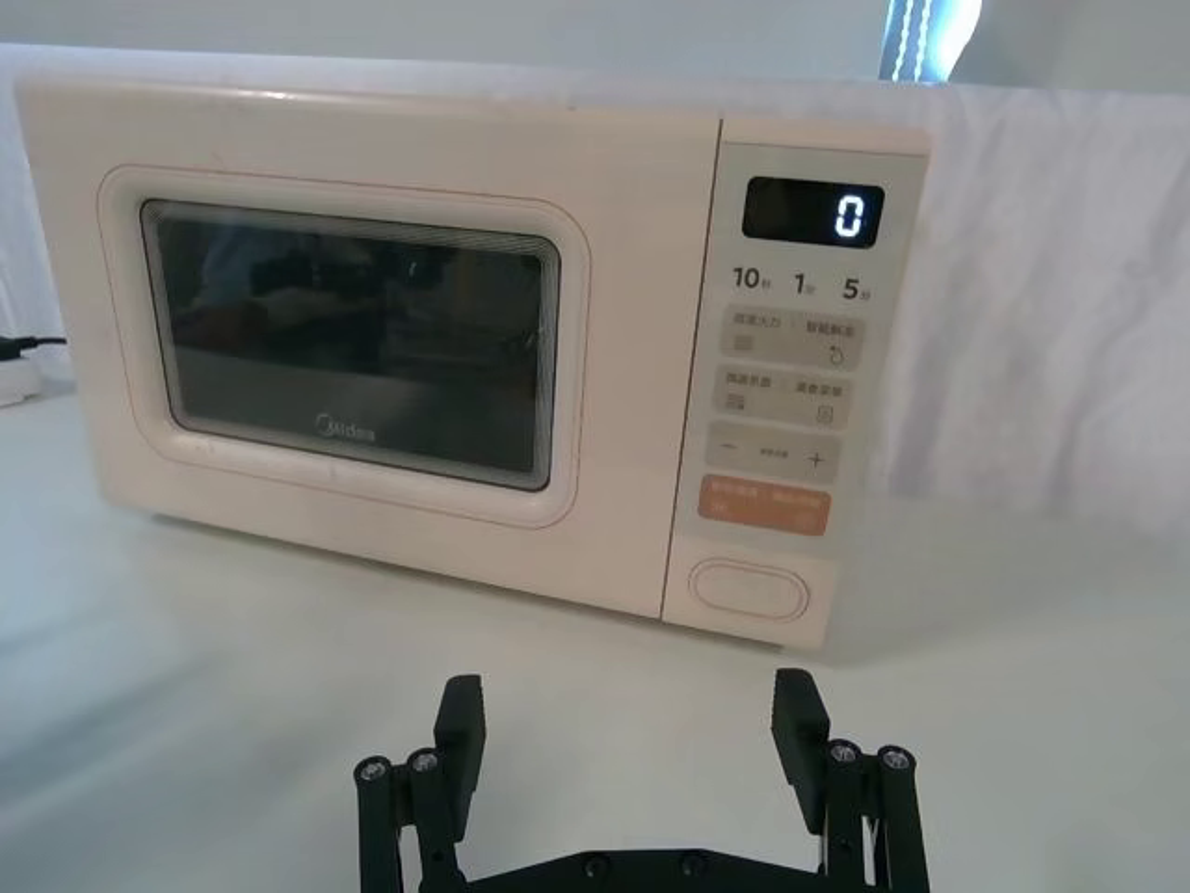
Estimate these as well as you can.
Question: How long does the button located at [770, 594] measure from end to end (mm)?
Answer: Estimated 57mm.

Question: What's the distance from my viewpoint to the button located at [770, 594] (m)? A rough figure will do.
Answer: 0.36m or so.

